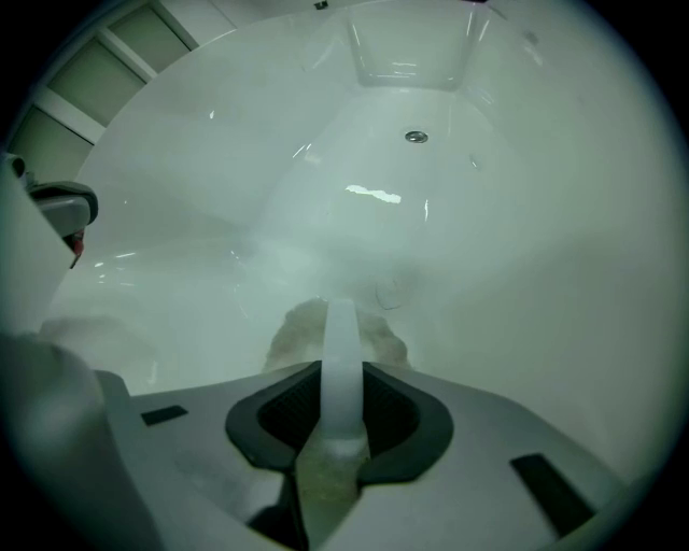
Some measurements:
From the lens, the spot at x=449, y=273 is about 26 centimeters away.
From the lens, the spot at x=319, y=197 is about 38 centimeters away.
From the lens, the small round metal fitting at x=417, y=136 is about 35 centimeters away.
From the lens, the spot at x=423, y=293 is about 26 centimeters away.
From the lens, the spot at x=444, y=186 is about 30 centimeters away.
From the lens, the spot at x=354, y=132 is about 42 centimeters away.
